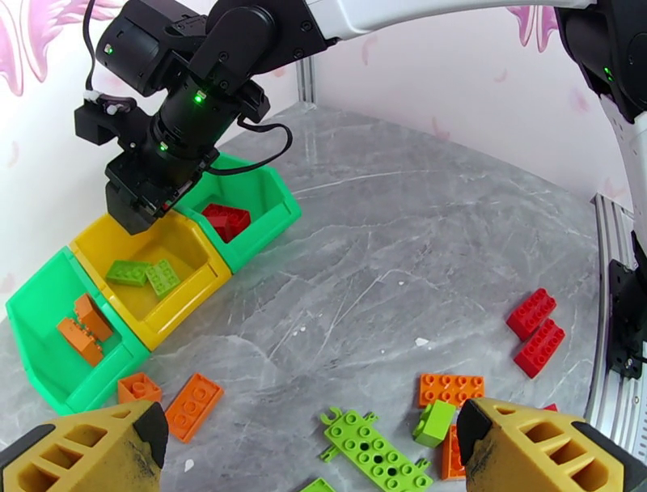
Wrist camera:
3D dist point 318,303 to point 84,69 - 487 mm
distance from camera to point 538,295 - 312 mm
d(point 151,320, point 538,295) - 409 mm
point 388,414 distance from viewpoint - 269 mm
